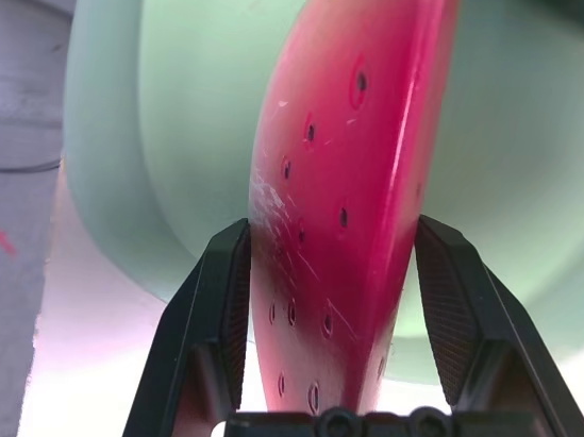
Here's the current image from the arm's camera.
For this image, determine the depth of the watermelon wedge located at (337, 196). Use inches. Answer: 3.8 in
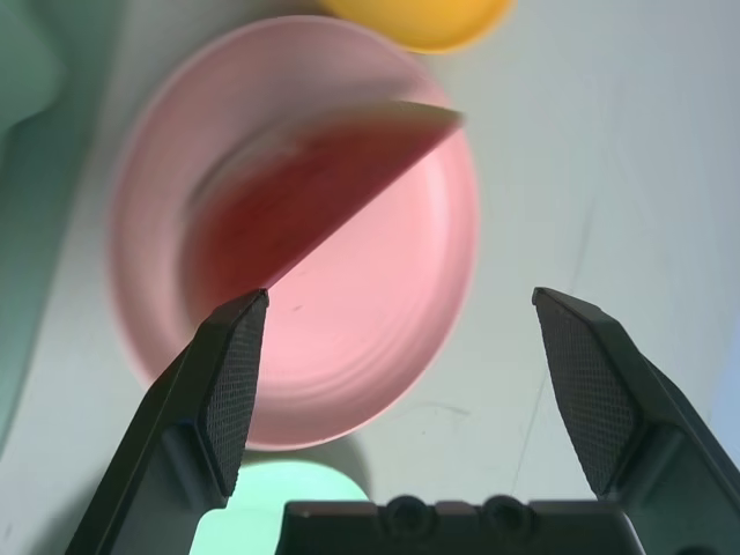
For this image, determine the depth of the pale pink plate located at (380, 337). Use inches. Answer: 9.9 in
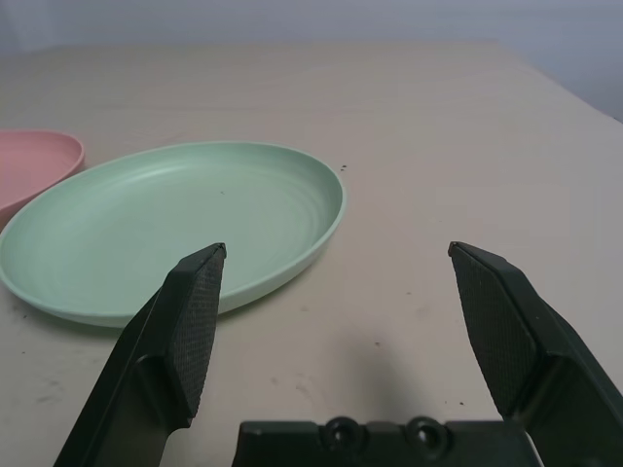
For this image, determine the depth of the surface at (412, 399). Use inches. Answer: 5.6 in
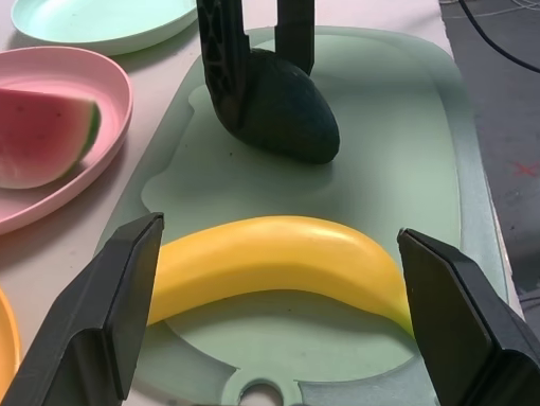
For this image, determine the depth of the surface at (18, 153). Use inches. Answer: 9.5 in
